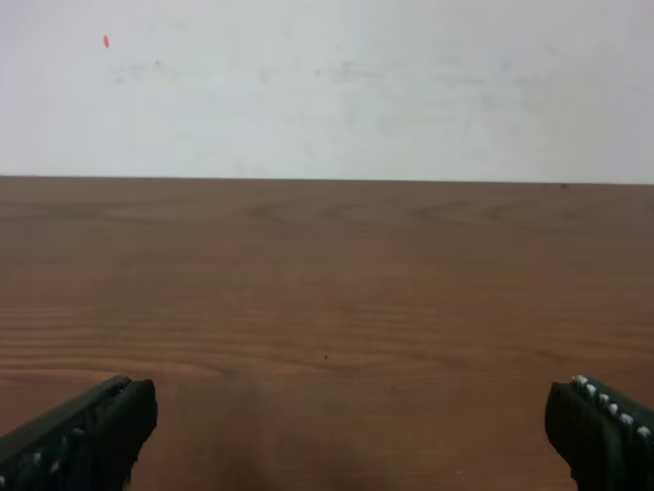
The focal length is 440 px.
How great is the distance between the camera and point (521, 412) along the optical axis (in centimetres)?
29.0

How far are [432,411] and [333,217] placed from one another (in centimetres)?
27.4

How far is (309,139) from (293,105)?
4.7 cm

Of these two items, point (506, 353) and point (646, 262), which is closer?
point (506, 353)

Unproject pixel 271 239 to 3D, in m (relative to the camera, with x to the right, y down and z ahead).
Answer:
(-0.057, -0.006, 0.469)

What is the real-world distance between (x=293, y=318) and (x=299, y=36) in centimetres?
33.5

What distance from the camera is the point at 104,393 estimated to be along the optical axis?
0.087 m

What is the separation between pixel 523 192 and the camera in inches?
23.49

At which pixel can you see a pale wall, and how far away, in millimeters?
(352, 82), 541 millimeters

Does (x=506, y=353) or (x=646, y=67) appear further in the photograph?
(x=646, y=67)

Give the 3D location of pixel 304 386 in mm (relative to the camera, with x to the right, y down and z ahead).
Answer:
(-15, 97, 306)

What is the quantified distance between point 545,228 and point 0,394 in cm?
53.2

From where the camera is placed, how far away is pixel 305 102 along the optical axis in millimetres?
550

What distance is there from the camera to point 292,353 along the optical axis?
0.331 meters

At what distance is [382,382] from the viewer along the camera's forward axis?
31.0cm

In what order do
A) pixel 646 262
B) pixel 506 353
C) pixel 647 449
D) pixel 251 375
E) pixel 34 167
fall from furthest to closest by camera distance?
pixel 34 167, pixel 646 262, pixel 506 353, pixel 251 375, pixel 647 449

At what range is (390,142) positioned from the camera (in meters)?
0.582

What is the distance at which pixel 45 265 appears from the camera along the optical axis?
1.364 feet
